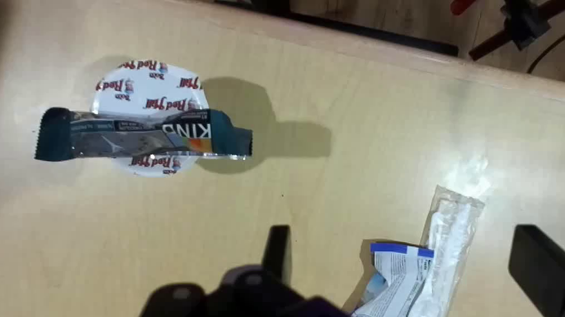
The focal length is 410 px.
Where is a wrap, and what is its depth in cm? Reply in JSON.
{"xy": [140, 135], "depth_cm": 31.9}
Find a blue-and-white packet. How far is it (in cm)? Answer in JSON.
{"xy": [393, 283], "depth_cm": 44.2}
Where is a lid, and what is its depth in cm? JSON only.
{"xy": [147, 91], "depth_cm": 33.6}
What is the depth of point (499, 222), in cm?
46.1
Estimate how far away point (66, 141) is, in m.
0.317
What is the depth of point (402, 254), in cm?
44.2
